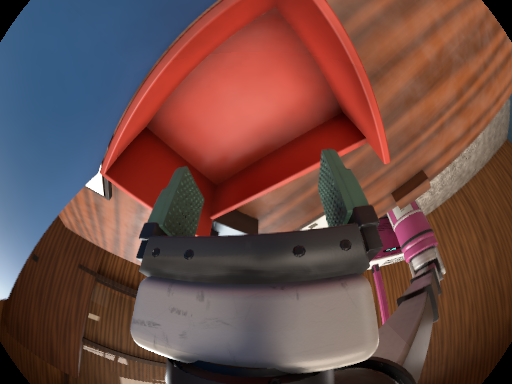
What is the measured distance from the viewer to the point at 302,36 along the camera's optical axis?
13.3 centimetres

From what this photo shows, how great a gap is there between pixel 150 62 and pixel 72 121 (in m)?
0.06

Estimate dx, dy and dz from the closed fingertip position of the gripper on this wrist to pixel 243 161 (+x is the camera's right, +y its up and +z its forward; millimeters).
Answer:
(-20, 38, 151)

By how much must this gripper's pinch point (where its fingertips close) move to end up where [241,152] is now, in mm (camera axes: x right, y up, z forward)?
(-22, 50, 139)

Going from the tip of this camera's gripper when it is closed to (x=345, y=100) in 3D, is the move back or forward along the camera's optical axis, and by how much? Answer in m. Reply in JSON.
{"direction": "forward", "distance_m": 0.029}

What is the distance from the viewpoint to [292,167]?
21.5 centimetres

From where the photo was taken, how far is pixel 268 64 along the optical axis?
0.568 feet

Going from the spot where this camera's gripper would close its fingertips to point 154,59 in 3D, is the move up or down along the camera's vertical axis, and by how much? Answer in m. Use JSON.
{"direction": "up", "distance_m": 0.070}

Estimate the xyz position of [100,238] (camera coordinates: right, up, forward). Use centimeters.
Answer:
(-74.6, -22.3, 60.7)

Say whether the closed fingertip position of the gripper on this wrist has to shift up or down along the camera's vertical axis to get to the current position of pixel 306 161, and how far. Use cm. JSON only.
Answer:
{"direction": "up", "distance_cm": 2.5}

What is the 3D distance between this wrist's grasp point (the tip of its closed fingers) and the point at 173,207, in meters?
0.06

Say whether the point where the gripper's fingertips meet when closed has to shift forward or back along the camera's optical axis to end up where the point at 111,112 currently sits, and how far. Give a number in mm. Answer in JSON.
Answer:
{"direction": "back", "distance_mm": 45}

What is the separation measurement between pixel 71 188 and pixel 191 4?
0.17m

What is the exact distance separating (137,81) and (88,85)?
0.04 metres

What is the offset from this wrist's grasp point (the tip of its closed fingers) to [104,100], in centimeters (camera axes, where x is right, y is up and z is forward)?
(-8.8, 4.2, -6.3)

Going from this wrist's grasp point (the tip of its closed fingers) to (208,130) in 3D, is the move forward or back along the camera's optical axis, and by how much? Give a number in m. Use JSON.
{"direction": "forward", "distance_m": 0.110}

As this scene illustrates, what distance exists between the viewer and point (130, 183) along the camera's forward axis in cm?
18.1

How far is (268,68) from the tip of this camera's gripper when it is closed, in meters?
0.14

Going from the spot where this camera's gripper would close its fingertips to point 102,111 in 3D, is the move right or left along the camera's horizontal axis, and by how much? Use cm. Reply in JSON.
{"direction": "left", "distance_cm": 9.6}

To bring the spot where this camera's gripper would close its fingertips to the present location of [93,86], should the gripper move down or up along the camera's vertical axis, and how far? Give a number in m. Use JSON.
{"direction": "up", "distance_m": 0.039}
